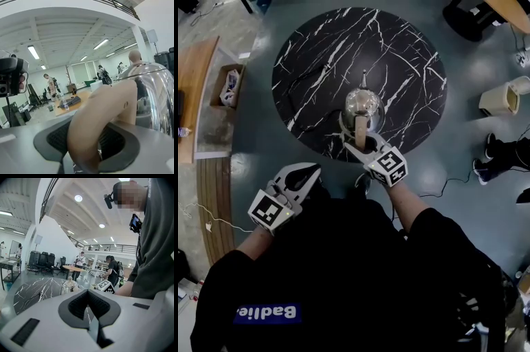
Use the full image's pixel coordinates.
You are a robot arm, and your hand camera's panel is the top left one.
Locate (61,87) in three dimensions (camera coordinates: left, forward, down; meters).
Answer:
(1.903, 5.278, 0.049)

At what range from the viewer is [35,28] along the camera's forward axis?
49.11 inches

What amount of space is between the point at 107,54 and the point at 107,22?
2801 millimetres

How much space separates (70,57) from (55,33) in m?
2.537

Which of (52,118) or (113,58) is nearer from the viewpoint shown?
(52,118)

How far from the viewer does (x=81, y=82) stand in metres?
5.112

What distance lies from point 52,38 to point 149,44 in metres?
5.745

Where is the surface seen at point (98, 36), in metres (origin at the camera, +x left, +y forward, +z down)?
(-0.551, 2.889, -2.336)

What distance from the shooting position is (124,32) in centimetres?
276.1

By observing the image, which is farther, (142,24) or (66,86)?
(66,86)

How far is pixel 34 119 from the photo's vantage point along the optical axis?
10.014 feet

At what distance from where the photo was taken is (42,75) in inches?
188.91

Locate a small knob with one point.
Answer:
(135,58)

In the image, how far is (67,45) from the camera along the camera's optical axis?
3030mm

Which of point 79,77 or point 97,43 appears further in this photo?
point 79,77

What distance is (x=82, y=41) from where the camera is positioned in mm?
2963

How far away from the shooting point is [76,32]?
2.252 meters

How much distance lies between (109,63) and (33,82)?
581.2 cm
